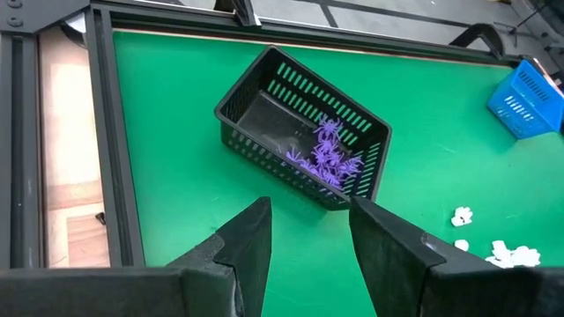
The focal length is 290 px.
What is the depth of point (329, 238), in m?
0.270
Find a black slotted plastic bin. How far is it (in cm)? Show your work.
Position in the image: (275, 105)
Edge pixels: (278, 177), (337, 89)
Size in the image = √((337 - 278)² + (177 - 89)²) = 106 px
Actual size ≈ 10.7 cm
Distance from the camera = focal length × actual size / size in the image = 290 × 10.7 / 106 = 29.3 cm
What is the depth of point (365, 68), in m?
0.427
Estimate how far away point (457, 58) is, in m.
0.580
